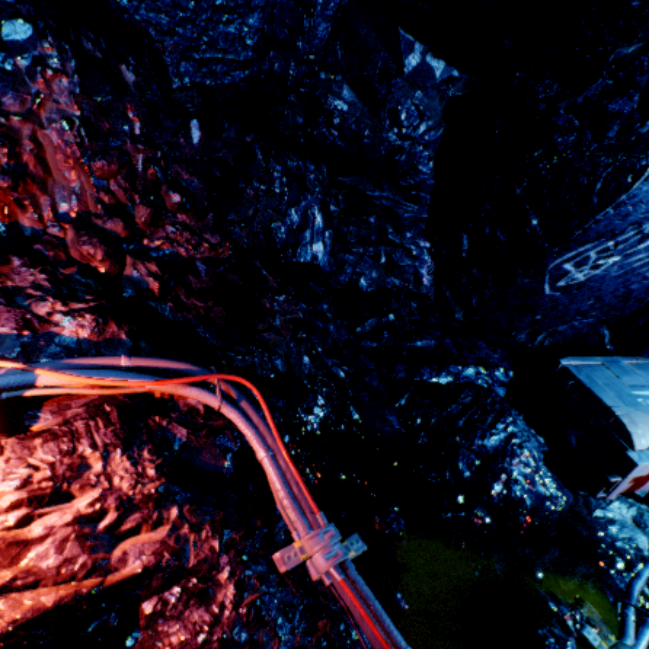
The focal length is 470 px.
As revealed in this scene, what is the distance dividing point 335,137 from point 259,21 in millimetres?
904

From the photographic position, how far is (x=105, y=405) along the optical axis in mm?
2382

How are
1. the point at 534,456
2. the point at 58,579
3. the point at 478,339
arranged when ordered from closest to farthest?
the point at 58,579
the point at 534,456
the point at 478,339

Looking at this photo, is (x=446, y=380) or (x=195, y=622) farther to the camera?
(x=446, y=380)

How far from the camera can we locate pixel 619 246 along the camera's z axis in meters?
4.02

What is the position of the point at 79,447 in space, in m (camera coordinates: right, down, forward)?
(-1.14, 0.58, 2.10)

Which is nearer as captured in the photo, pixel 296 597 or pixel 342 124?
pixel 296 597

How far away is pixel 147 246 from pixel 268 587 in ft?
7.67

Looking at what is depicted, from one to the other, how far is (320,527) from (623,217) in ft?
10.6

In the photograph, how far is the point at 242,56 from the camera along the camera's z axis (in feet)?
10.1

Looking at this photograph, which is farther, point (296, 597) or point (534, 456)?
point (534, 456)

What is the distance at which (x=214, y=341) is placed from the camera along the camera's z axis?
3178mm

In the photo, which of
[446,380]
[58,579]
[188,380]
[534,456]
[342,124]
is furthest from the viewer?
[446,380]

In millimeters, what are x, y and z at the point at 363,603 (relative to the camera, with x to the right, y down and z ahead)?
(190, 1389, 2211)

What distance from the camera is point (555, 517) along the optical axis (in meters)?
3.59

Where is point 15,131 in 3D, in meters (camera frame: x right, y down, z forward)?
(-1.83, -1.12, 2.80)

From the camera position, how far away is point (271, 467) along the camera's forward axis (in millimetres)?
2534

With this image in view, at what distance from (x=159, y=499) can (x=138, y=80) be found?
2.52m

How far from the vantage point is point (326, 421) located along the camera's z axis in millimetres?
3390

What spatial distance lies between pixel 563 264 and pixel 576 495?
199 centimetres

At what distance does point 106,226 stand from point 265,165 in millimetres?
1162

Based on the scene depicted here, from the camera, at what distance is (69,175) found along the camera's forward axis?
2993mm

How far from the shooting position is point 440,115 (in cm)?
382
